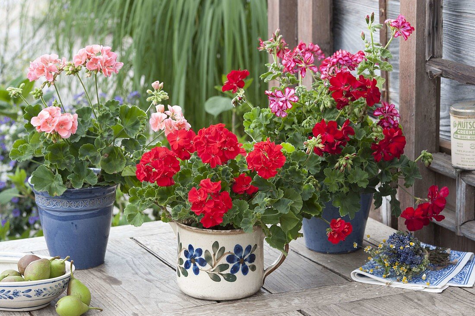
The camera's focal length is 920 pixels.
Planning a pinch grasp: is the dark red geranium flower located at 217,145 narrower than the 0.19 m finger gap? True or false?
True
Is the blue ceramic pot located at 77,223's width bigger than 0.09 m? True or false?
True
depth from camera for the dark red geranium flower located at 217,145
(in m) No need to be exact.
Looks like 1.5 m.
